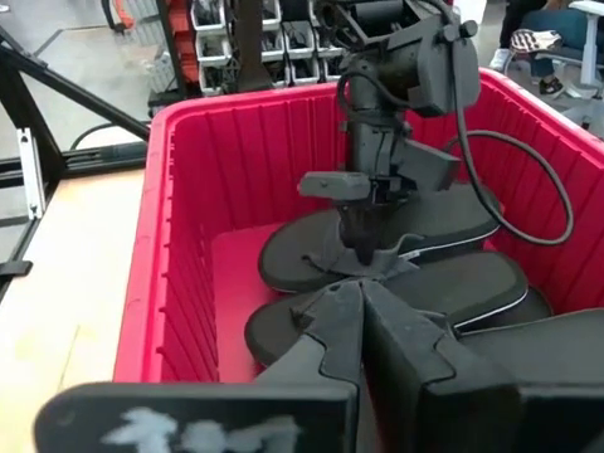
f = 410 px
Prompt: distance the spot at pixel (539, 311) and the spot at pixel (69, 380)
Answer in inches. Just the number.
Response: 20.7

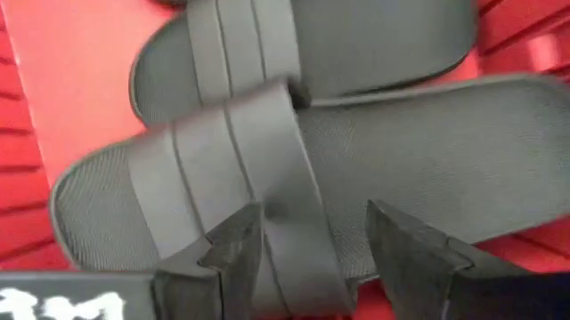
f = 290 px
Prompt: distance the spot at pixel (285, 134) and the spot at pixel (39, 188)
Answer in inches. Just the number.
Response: 10.0

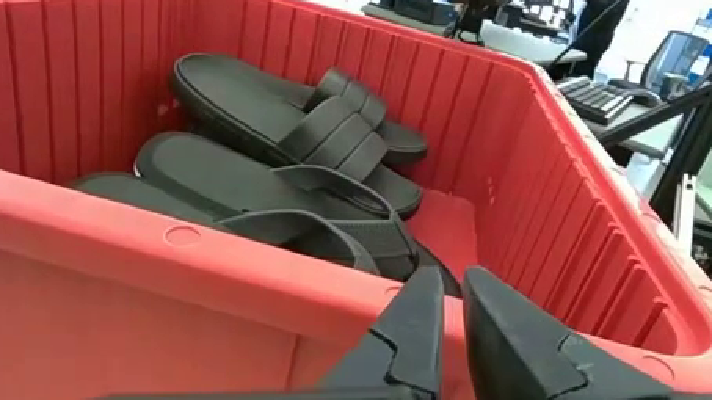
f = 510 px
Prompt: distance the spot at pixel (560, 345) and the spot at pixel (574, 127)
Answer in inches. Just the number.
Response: 13.6

